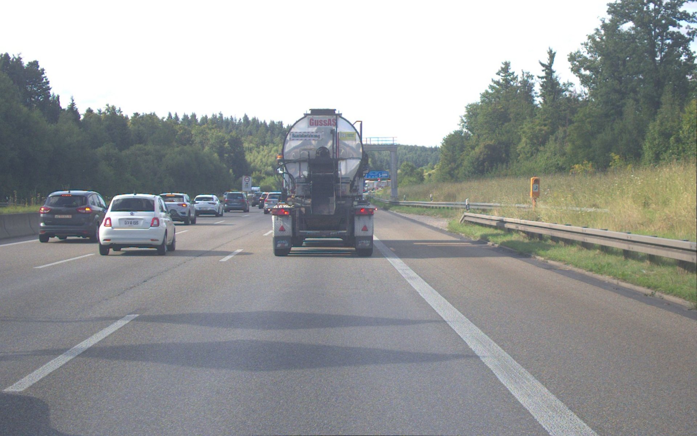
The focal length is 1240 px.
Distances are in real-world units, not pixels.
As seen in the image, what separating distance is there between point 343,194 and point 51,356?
18465 mm

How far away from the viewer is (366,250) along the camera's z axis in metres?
29.9

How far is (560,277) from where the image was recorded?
22629 mm

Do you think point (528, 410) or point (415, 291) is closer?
point (528, 410)

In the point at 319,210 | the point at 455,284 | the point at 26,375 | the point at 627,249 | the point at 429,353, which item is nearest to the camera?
the point at 26,375

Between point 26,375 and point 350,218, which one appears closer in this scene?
point 26,375

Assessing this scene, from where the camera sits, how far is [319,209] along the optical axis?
1162 inches

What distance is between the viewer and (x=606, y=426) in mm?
8164

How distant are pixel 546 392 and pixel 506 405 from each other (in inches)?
24.1

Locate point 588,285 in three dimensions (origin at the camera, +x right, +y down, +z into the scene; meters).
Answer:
(4.02, 1.19, 20.64)

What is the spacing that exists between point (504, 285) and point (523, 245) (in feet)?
43.3

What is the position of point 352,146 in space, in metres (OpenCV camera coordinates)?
(0.15, -1.60, 30.08)

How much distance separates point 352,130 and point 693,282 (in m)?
12.6

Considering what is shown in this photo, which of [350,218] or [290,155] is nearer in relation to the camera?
[350,218]

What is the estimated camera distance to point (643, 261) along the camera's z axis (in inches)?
927

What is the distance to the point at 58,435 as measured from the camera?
25.8 ft

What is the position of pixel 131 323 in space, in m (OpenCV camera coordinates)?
(-2.50, 1.28, 14.54)

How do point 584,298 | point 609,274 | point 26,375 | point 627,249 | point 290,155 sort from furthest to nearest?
point 290,155, point 627,249, point 609,274, point 584,298, point 26,375

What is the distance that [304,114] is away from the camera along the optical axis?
1184 inches

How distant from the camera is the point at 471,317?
50.5ft

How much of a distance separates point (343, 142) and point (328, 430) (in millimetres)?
22271

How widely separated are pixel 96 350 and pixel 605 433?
18.8 feet

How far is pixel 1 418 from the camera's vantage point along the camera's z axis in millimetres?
8449
